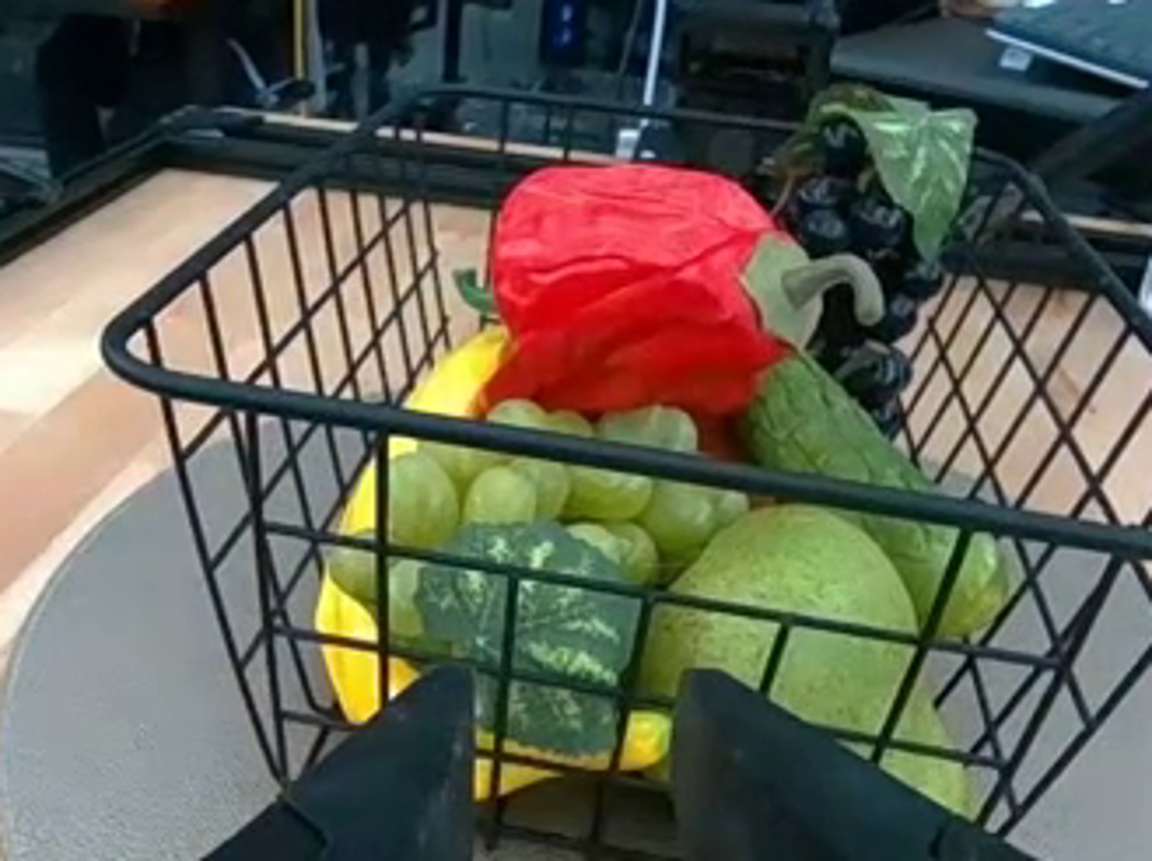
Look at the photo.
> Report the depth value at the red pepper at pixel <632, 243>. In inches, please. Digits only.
12.1
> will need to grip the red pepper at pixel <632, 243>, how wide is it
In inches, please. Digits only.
2.7
